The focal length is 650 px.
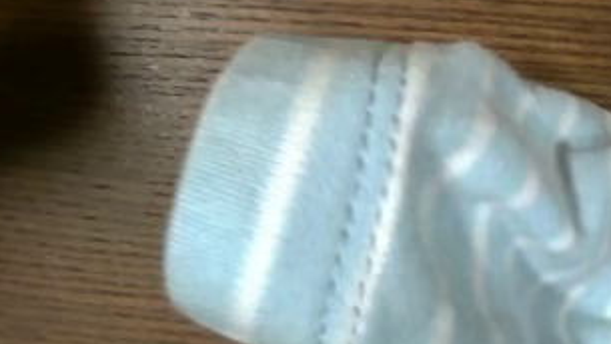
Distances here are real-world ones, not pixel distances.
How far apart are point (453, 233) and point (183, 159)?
6.0 cm

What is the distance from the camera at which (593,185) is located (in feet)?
0.312

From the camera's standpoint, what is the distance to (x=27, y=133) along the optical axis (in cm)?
13.5

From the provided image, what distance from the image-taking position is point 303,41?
0.397 feet

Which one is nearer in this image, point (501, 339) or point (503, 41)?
point (501, 339)

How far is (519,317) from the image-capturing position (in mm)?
96

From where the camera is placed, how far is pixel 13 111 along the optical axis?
135 millimetres

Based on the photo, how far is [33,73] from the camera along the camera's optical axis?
133mm

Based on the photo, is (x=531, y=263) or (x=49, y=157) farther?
(x=49, y=157)

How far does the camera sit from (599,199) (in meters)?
0.095

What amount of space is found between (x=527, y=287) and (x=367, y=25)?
0.055 meters

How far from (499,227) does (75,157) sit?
0.272 feet

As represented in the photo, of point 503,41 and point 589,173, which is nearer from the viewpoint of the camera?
point 589,173

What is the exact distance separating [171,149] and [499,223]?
0.066m

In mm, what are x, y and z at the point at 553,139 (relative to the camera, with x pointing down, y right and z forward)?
(-5, 39, 97)

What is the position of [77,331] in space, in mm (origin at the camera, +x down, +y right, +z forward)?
(33, -45, 140)

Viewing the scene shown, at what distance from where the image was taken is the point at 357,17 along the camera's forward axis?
12.1 centimetres

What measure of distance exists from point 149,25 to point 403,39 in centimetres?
4.6

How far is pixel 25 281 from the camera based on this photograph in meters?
0.140

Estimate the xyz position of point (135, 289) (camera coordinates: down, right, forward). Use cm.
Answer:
(2.4, -3.3, 13.7)
